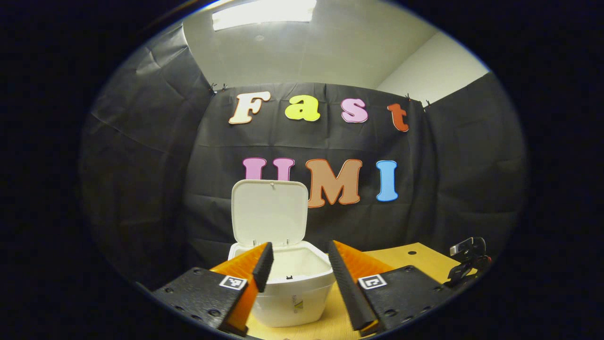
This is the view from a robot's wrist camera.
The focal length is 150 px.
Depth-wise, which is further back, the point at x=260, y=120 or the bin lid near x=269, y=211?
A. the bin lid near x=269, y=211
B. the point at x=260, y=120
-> B. the point at x=260, y=120
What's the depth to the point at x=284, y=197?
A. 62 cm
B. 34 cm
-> B. 34 cm
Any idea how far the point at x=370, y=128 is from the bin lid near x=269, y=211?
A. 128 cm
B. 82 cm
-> B. 82 cm
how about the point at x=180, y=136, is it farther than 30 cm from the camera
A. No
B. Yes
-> B. Yes
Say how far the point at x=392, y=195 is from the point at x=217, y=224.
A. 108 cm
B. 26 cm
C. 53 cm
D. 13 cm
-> A. 108 cm
